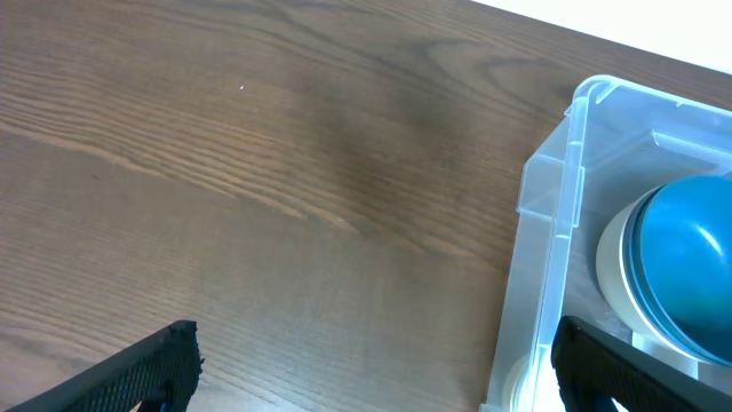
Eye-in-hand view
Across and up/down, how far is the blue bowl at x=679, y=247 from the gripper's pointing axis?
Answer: You'd move 12.7 inches right and 5.3 inches down.
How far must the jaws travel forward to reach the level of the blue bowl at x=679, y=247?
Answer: The blue bowl at x=679, y=247: 10.0 inches.
